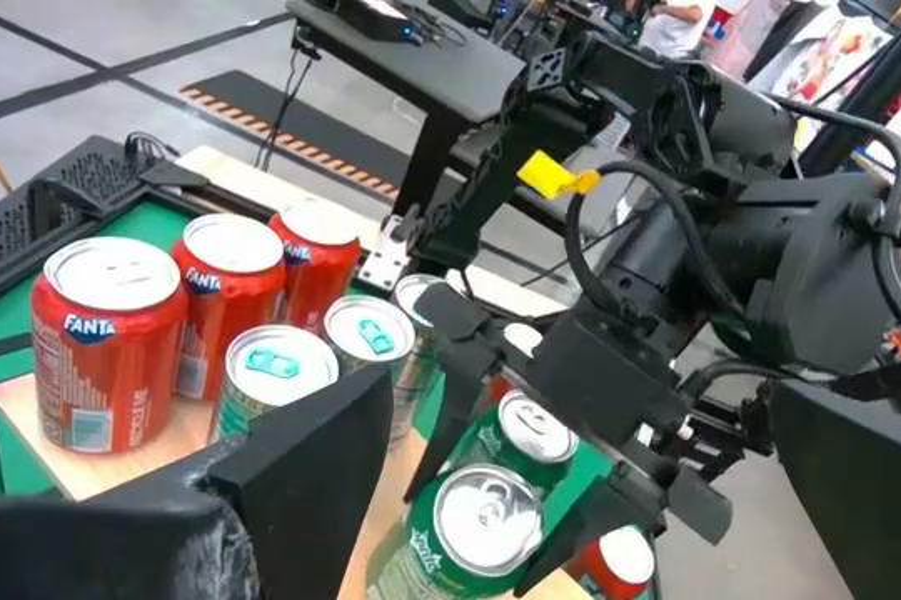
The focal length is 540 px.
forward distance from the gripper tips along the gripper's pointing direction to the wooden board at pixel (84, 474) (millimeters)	156
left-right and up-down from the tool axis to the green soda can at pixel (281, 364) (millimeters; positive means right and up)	(-133, -62)
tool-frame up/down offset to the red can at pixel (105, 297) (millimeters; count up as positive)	-30
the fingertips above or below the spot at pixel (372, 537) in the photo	above
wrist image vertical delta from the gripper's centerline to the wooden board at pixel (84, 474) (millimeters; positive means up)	-140
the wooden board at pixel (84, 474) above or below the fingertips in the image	below
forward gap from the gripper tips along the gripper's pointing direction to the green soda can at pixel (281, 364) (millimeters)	141
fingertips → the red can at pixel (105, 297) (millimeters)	266
